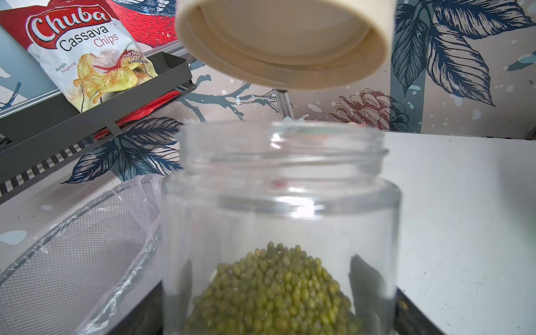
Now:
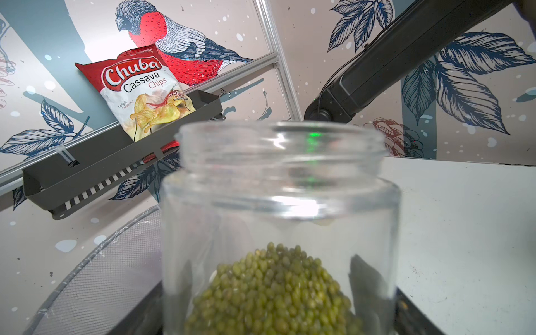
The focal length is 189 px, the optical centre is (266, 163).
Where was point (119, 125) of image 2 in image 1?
[60, 93]
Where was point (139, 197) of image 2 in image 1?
[101, 180]
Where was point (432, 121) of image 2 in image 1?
[420, 92]
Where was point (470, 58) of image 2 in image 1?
[467, 20]
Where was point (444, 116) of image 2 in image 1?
[432, 87]
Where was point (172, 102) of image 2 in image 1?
[127, 65]
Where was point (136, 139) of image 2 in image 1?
[83, 111]
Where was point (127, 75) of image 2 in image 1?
[63, 28]
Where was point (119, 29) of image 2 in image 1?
out of view
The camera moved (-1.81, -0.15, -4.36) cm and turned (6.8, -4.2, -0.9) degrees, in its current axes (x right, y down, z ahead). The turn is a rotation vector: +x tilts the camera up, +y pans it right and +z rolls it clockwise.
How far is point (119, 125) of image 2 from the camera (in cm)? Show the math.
Same point in image 1: (60, 93)
Lens distortion: small
With the camera's turn undone = (60, 93) rotated by (-6.8, 4.2, 0.9) degrees = (95, 119)
Shift in x = 95 - 119 = -24 px
Pixels from centre = 95 - 266 = -171 px
Depth = (focal length × move right - pixels from centre × move ahead) / shift = (189 × (-1.81) - (-171) × (-4.36)) / (-24) = (-342.09 - 745.56) / (-24) = -1087.65 / (-24) = 45.3 cm
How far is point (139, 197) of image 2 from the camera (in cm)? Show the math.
Same point in image 1: (101, 180)
Lens distortion: small
With the camera's turn undone = (101, 180) rotated by (-6.8, 4.2, 0.9) degrees = (121, 199)
Shift in x = 121 - 139 = -18 px
Pixels from centre = 121 - 266 = -145 px
Depth = (focal length × move right - pixels from centre × move ahead) / shift = (189 × (-1.81) - (-145) × (-4.36)) / (-18) = (-342.09 - 632.2) / (-18) = -974.29 / (-18) = 54.1 cm
